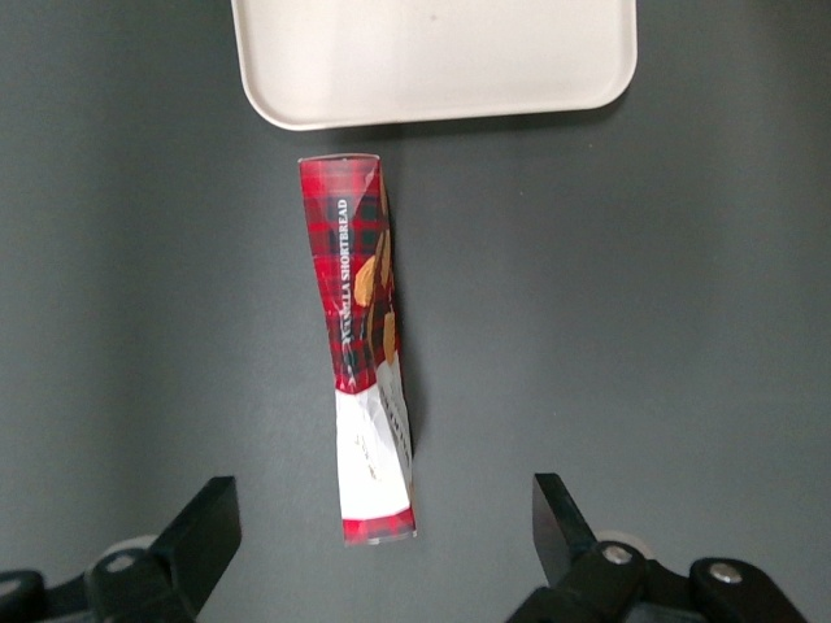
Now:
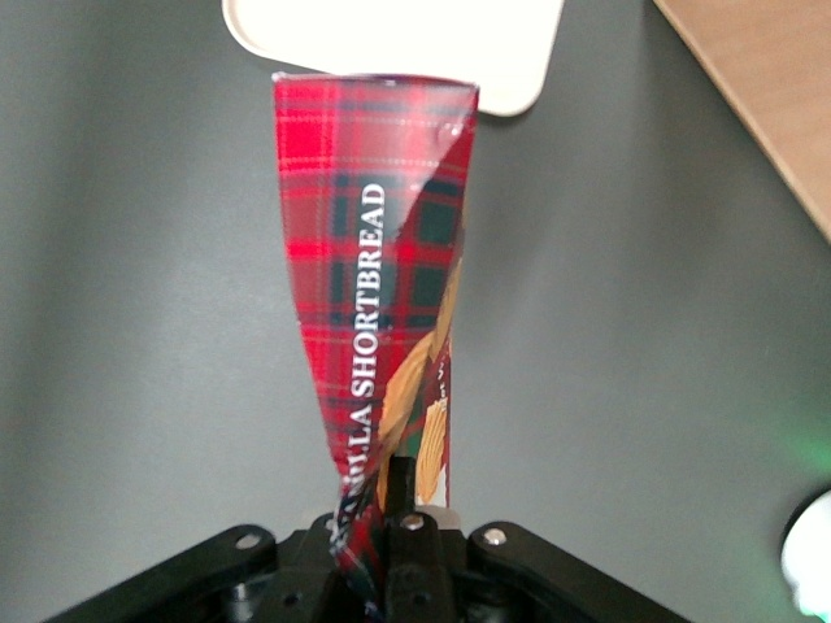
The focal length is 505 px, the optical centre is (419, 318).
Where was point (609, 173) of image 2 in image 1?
[748, 131]
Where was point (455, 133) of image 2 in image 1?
moved
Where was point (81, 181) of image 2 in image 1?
[139, 337]
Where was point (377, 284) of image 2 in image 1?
moved
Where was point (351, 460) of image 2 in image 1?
moved
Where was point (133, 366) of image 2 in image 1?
[249, 532]
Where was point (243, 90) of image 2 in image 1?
[290, 176]
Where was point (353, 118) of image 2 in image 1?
moved
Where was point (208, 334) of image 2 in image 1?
[324, 469]
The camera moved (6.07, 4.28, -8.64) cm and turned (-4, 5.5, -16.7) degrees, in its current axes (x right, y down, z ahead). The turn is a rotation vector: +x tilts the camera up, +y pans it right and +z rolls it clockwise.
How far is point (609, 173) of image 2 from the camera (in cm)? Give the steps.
Match in image 1: (748, 131)
Lens distortion: small
Corrected for the turn = (748, 131) rotated by (4, -5.5, 16.7) degrees = (732, 196)
Disparity in x = 732 - 609 = 123 px
Pixels from centre = 732 - 419 = 313 px
Depth = (focal length * move right - pixels from centre * move ahead) / disparity = (505 * 6.07 - 313 * (-8.64)) / 123 = (3065.35 - (-2704.32)) / 123 = 5769.67 / 123 = 46.9 cm
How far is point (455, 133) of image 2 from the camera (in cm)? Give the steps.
Match in image 1: it moved, so can't triangulate
Depth by eye ≈ 9.0 cm
